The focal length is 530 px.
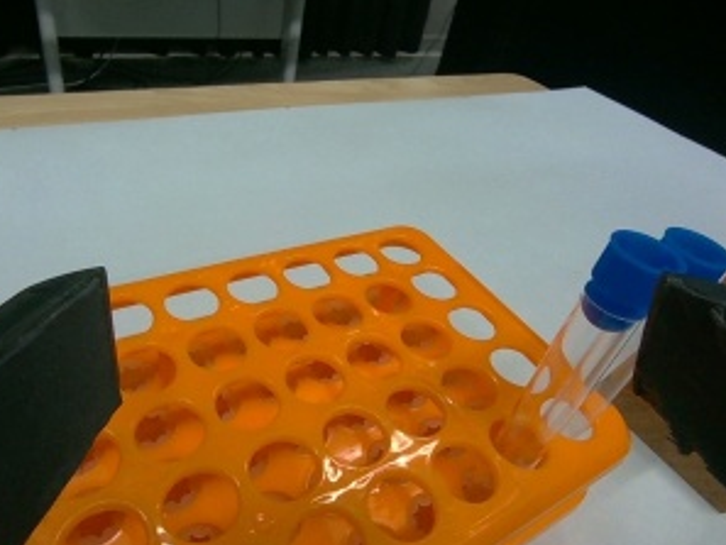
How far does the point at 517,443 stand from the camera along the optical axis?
15.9 centimetres

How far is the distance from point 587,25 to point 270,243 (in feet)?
3.767

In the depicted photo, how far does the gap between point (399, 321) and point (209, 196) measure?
0.172 m

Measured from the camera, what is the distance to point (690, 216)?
1.404 feet

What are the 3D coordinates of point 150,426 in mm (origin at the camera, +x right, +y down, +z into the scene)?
(-59, 42, 142)

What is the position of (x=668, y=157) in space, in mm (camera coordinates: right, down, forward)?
(286, -108, 518)

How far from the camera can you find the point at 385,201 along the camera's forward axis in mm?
349

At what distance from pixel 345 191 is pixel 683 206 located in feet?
0.921

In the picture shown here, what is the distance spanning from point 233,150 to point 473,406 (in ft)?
0.851

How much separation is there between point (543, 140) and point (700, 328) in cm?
44.7

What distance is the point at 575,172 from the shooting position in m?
0.447

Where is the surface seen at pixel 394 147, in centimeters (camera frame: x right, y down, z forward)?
(2.4, -9.7, 41.5)

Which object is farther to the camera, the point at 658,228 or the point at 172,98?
the point at 172,98

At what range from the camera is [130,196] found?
0.295 metres

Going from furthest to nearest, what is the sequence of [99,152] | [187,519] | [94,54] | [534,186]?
1. [94,54]
2. [534,186]
3. [99,152]
4. [187,519]

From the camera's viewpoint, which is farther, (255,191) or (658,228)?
(658,228)

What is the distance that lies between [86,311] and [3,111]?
40.0cm

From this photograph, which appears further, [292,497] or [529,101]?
[529,101]

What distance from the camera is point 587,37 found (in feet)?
3.842

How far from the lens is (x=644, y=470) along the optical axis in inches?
8.83

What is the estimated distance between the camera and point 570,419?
6.15 inches

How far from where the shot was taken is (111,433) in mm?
134

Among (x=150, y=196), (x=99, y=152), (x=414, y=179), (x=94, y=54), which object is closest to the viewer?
(x=150, y=196)
